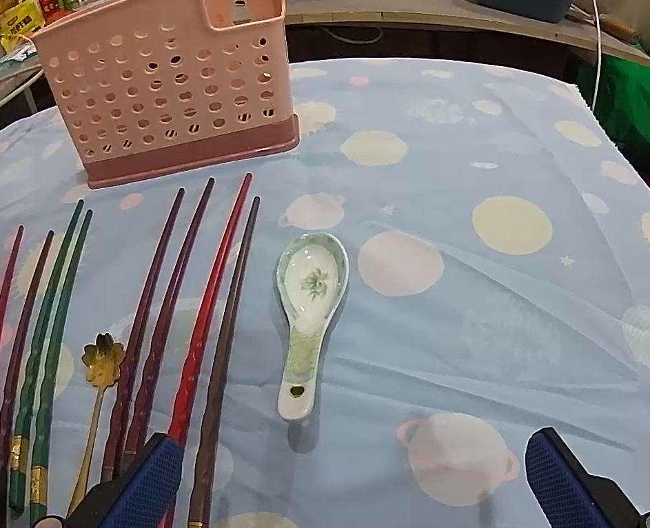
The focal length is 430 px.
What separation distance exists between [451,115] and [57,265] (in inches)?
13.36

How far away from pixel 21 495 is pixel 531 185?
1.215 ft

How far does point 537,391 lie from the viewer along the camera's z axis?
6.82 inches

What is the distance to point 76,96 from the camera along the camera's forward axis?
26.7 centimetres

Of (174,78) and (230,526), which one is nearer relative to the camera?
(230,526)

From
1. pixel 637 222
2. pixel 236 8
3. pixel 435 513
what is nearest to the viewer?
pixel 435 513

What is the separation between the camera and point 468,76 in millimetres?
427

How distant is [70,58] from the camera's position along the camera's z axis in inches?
9.59

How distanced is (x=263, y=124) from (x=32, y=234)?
0.687 ft

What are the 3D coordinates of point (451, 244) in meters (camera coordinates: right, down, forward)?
(0.073, -0.012, 0.241)

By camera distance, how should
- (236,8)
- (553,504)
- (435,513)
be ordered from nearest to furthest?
(553,504) → (435,513) → (236,8)

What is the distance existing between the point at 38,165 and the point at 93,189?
5.16 inches

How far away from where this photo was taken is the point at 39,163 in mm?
379

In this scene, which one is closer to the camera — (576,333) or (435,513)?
(435,513)

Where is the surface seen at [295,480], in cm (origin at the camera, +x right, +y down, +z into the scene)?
(-1.3, 8.6, 15.6)

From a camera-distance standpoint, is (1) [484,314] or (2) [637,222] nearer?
(1) [484,314]

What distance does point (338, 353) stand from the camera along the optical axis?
0.197m

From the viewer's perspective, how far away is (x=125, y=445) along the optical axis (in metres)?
0.168

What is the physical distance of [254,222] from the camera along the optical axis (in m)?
0.265

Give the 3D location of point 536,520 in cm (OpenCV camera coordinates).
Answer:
(8.5, 10.1, 13.3)

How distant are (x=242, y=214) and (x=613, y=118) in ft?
2.703

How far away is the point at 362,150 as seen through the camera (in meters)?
0.316

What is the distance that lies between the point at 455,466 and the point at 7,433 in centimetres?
23.3
